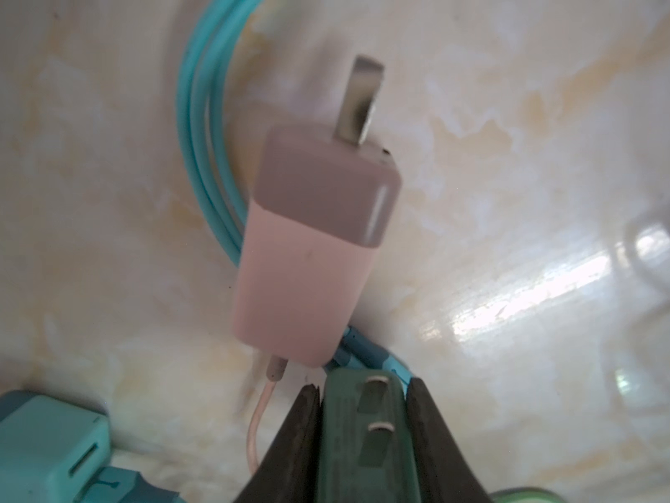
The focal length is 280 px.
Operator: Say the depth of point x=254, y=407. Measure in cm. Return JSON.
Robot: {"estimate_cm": 13.1}
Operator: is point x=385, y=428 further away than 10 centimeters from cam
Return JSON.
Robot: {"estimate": false}
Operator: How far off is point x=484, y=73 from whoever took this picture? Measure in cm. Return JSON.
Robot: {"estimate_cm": 7.2}
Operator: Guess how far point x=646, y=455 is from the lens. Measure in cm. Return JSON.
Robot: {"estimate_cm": 11.2}
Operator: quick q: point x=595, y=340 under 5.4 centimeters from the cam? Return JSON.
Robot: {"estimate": false}
